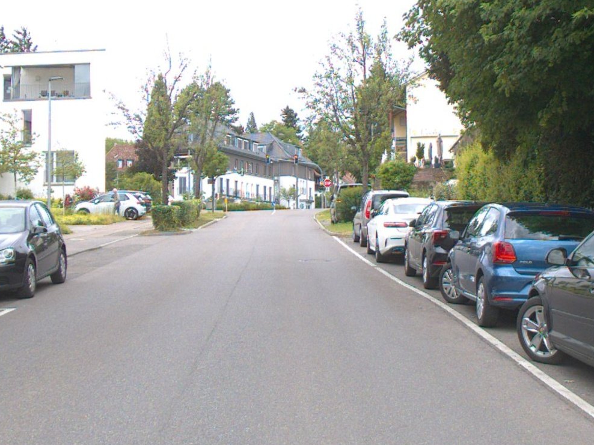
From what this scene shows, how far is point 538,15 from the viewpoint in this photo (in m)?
15.3

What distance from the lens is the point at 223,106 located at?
53424 millimetres

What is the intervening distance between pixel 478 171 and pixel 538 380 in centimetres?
2057

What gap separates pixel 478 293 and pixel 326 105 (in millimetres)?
27519

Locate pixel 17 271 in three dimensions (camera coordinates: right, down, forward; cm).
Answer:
(-415, 70, 1446)

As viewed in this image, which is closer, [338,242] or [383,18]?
[338,242]

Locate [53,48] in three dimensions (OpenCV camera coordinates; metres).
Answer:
(-17.71, -12.02, 70.10)

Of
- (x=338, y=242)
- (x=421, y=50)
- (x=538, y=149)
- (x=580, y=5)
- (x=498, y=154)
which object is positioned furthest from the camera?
(x=338, y=242)

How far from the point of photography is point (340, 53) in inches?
1581

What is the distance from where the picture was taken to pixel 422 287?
16053 millimetres

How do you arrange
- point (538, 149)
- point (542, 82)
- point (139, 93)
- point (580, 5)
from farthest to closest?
point (139, 93), point (538, 149), point (542, 82), point (580, 5)

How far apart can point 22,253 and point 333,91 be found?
26414mm

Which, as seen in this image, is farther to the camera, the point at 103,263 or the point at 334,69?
the point at 334,69

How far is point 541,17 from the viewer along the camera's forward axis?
16155mm

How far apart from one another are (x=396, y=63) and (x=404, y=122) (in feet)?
113

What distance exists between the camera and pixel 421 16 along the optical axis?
63.6 ft

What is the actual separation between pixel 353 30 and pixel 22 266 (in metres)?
26.0

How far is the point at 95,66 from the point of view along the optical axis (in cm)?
6973

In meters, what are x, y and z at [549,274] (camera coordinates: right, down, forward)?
(2.36, 0.46, 9.11)

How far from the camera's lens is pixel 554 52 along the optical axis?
47.8 feet

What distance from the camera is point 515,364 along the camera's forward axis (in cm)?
892

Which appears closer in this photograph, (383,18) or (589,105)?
(589,105)

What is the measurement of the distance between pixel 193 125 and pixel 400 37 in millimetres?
35224
